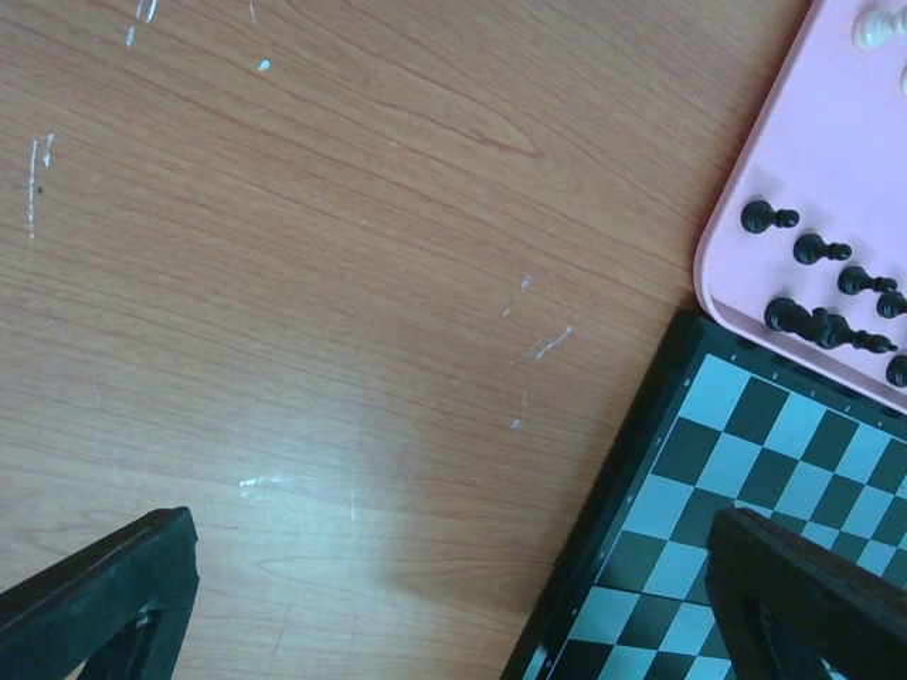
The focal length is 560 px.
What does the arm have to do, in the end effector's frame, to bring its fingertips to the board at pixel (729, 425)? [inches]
right by 5.5 inches, down by 3.3 inches and forward by 6.5 inches
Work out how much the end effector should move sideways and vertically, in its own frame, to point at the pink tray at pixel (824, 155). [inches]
right by 7.2 inches and up by 1.7 inches
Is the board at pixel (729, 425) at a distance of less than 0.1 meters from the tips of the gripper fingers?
no
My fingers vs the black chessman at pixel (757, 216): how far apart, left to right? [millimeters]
right by 144 millimeters
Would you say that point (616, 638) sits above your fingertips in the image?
no
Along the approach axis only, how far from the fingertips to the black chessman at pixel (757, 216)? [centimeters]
about 18.9 centimeters
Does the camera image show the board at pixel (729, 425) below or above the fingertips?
above
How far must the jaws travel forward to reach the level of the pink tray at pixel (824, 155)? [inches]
about 8.4 inches
